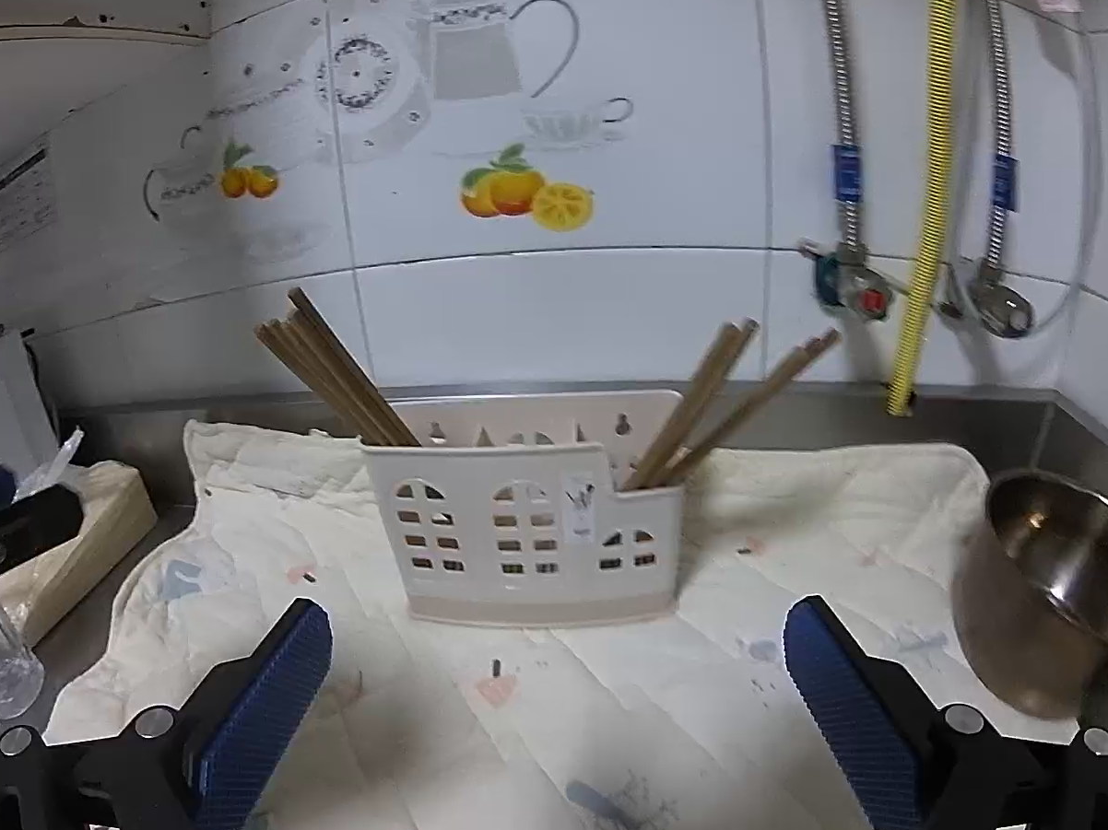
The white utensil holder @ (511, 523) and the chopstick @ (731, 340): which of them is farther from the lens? Farther: the white utensil holder
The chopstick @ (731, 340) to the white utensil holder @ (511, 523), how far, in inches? About 6.8 in.
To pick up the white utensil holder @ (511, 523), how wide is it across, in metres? Something like 0.187 m.
